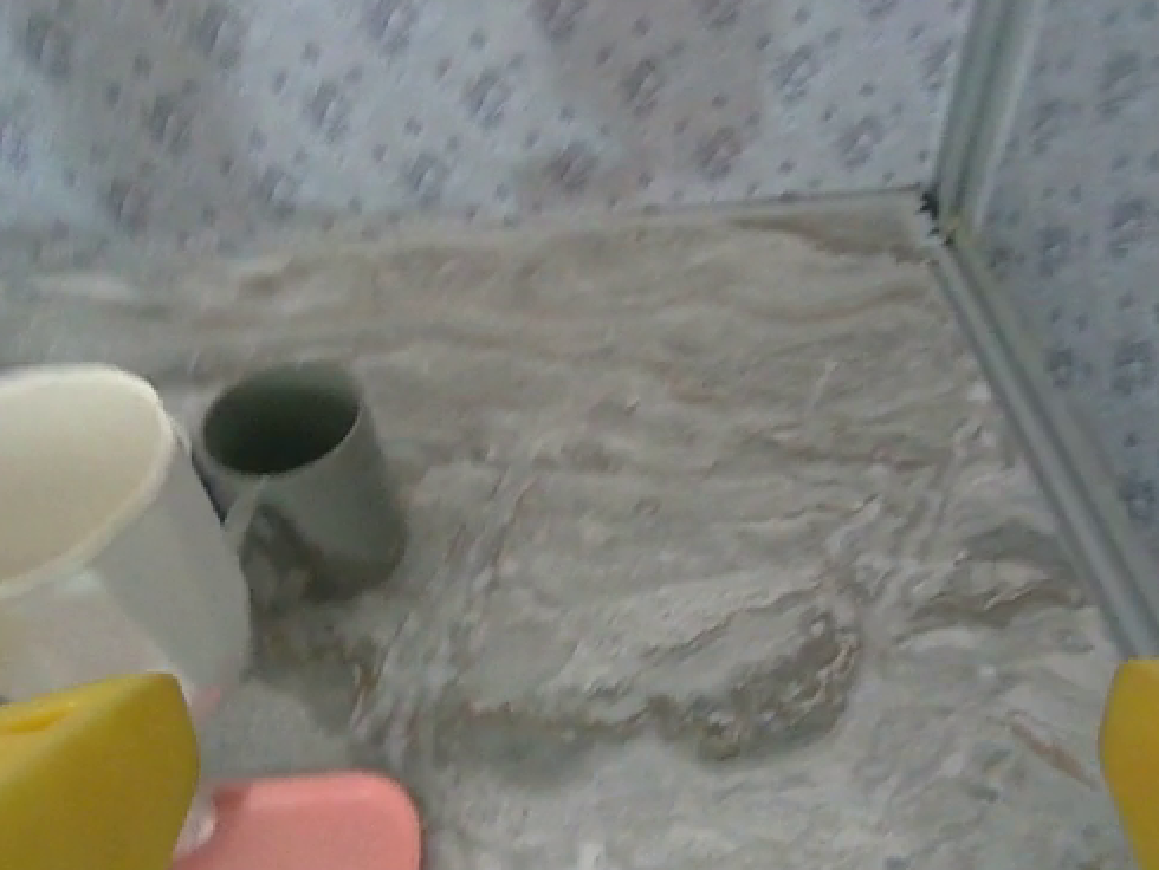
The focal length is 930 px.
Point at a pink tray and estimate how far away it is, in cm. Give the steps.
Pixel: (308, 852)
Edges: (199, 851), (419, 851)
Size in pixels = 419 - 199 = 220 px
Physical size: about 10.1 cm
Distance from the camera = focal length * physical size / size in pixels = 930 * 10.1 / 220 = 42.7 cm
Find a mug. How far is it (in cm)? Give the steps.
Pixel: (287, 443)
Edges: (261, 373), (337, 596)
Size in pixels = sqrt((337 - 261)^2 + (596 - 373)^2) = 236 px
Physical size: about 12.8 cm
Distance from the camera = focal length * physical size / size in pixels = 930 * 12.8 / 236 = 50.4 cm
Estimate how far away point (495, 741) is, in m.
0.452
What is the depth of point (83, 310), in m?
0.678
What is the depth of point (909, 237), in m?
0.717
